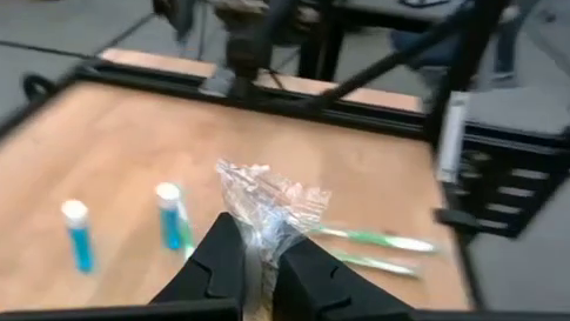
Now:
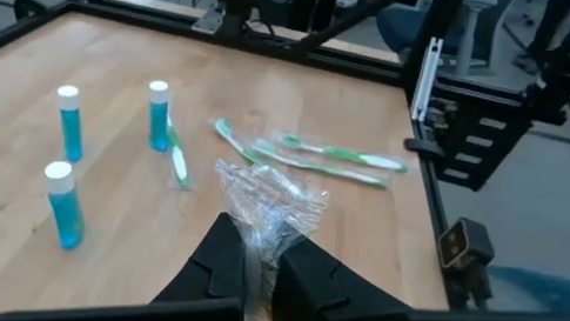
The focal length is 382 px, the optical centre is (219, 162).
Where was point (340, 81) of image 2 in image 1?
[358, 139]
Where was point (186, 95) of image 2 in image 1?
[197, 175]
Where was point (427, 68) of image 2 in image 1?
[451, 127]
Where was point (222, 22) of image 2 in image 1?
[230, 84]
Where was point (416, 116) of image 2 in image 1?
[443, 177]
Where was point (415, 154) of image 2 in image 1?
[446, 228]
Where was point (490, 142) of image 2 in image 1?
[527, 192]
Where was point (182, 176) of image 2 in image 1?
hidden
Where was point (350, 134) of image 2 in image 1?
[374, 208]
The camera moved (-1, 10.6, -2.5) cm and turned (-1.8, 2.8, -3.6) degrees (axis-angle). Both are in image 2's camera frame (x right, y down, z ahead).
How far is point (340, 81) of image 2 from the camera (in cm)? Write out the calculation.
Same point in image 1: (358, 139)
Lens distortion: small
With the camera's turn undone = (358, 139) rotated by (1.8, -2.8, 3.6) degrees = (339, 135)
Disparity in y = 135 - 81 = 54 px
Pixels from centre = 135 - 162 = -27 px
Depth = (focal length × move down - pixels from centre × move ahead) / disparity = (382 × 10.6 - (-27) × (-2.5)) / 54 = (4049.2 - 67.5) / 54 = 3981.7 / 54 = 73.7 cm
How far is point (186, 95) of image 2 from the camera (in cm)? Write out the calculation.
Same point in image 1: (197, 175)
Lens distortion: small
With the camera's turn undone = (197, 175) rotated by (1.8, -2.8, 3.6) degrees = (178, 161)
Disparity in y = 161 - 95 = 66 px
Pixels from centre = 161 - 162 = -1 px
Depth = (focal length × move down - pixels from centre × move ahead) / disparity = (382 × 10.6 - (-1) × (-2.5)) / 66 = (4049.2 - 2.5) / 66 = 4046.7 / 66 = 61.3 cm
